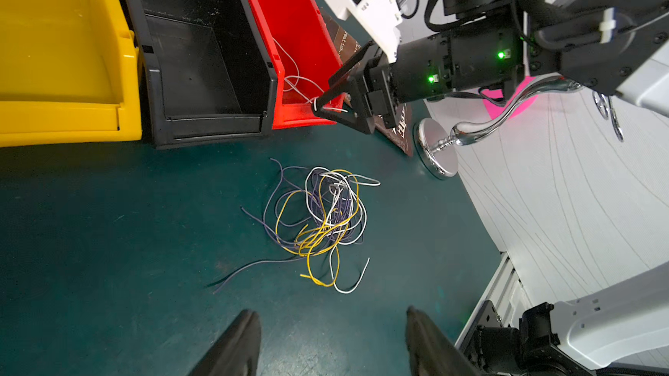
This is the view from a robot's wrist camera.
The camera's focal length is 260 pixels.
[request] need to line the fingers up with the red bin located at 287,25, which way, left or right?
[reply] Left
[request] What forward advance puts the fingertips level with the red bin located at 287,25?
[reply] 39.8cm
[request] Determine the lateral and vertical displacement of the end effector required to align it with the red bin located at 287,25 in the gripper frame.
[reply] 7.0cm left, then 10.8cm up
